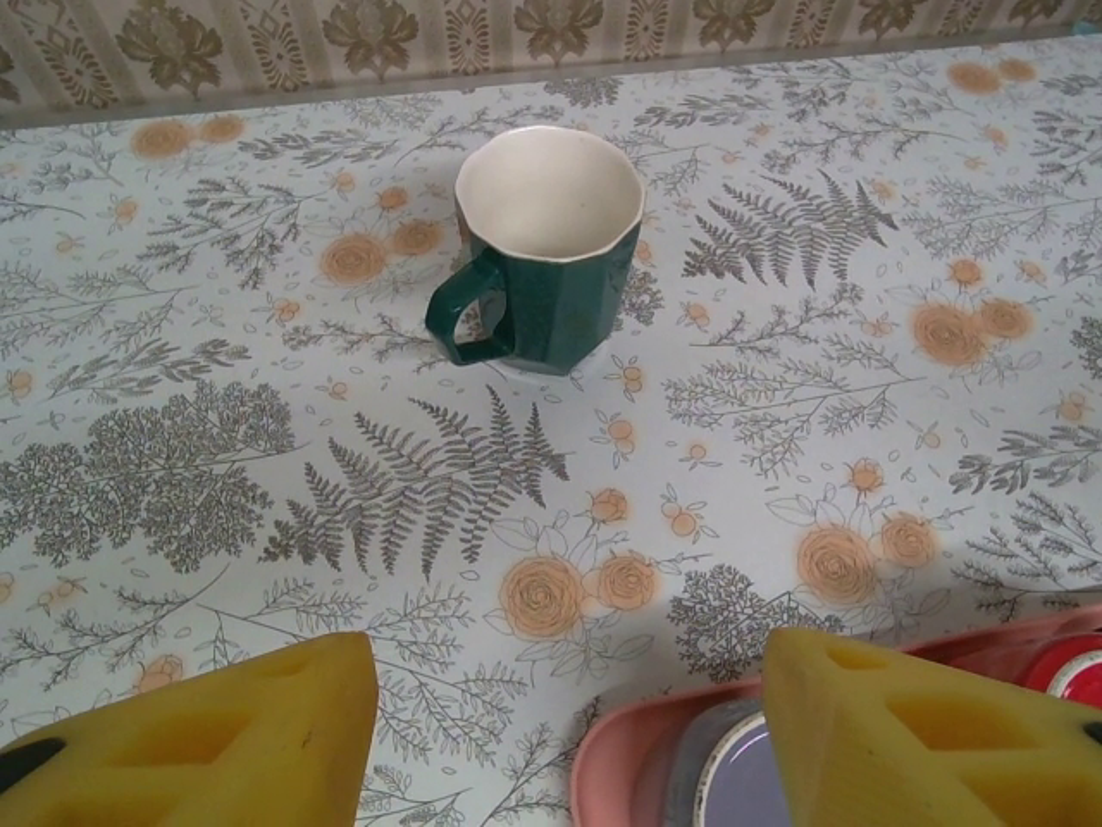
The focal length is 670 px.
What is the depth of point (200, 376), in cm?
37.2
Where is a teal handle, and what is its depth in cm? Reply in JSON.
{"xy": [484, 276], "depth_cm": 28.6}
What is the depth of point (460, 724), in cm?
29.3
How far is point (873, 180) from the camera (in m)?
0.467
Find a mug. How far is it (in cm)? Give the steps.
Location: (548, 197)
Edges: (512, 362), (565, 129)
Size in the image = sqrt((565 - 512)^2 + (362 - 129)^2) = 239 px
Physical size ≈ 11.7 cm
Distance = focal length * physical size / size in the image = 670 * 11.7 / 239 = 32.8 cm
